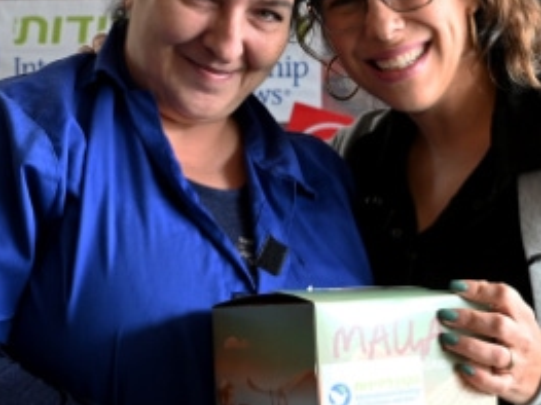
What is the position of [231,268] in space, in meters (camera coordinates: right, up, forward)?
(-0.05, -0.08, 1.81)

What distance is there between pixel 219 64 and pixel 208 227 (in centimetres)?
20

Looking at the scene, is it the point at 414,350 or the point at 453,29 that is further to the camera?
the point at 453,29

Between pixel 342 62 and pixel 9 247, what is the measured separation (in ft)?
2.06

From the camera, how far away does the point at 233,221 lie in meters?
1.88

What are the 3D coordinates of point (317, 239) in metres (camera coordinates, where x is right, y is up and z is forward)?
(0.06, -0.05, 1.97)

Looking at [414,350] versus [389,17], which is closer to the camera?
[414,350]

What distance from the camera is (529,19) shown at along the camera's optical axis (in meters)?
2.13

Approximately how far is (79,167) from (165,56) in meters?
0.19

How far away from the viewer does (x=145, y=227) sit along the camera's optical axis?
5.77 ft

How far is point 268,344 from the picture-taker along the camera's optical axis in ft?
5.40

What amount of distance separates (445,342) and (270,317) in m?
0.22

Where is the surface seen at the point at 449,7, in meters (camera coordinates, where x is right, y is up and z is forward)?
(0.25, 0.28, 2.03)

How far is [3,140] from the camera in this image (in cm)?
170

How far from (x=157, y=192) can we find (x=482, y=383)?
1.52 ft

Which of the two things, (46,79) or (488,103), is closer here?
(46,79)

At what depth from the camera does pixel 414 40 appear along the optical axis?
6.62ft

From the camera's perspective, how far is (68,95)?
179 cm

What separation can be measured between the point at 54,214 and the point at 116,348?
0.17 m

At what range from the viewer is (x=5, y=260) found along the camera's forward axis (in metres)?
1.68

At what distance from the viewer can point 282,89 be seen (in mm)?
3011
